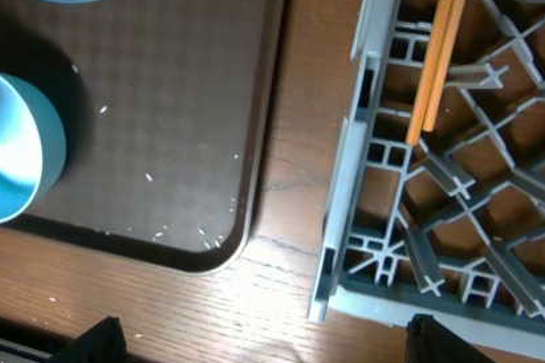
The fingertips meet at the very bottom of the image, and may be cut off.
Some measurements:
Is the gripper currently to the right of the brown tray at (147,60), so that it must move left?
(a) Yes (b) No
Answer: (a) Yes
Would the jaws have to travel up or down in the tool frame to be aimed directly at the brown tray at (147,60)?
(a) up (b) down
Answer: (a) up
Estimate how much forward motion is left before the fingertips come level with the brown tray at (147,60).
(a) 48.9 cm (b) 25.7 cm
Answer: (b) 25.7 cm
